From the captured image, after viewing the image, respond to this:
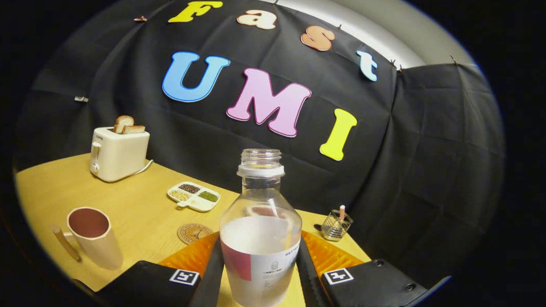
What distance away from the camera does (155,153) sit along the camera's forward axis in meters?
0.693

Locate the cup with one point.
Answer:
(92,234)

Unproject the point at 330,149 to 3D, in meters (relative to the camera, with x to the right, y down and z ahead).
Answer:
(0.294, -0.028, 0.834)

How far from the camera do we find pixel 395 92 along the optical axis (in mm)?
875

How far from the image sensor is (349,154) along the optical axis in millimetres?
860

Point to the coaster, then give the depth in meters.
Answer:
(192,233), 0.290 meters

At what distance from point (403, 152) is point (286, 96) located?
29.05 inches

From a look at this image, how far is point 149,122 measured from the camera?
666 millimetres

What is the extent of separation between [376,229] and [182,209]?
93.5 centimetres

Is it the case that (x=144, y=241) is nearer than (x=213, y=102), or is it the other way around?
(x=144, y=241)

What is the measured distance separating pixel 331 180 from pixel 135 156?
2.979 ft

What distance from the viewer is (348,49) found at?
2.596 ft

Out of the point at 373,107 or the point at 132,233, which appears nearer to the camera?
the point at 132,233

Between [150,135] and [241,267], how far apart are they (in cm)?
85.0

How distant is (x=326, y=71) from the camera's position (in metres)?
0.782

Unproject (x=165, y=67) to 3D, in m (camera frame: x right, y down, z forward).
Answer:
(-0.546, -0.523, 0.636)

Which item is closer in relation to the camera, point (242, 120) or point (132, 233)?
point (132, 233)

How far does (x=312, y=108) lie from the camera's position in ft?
2.600

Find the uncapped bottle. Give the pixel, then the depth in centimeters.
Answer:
(260, 238), 9.0 centimeters

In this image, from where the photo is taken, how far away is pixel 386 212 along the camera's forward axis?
28.21 inches
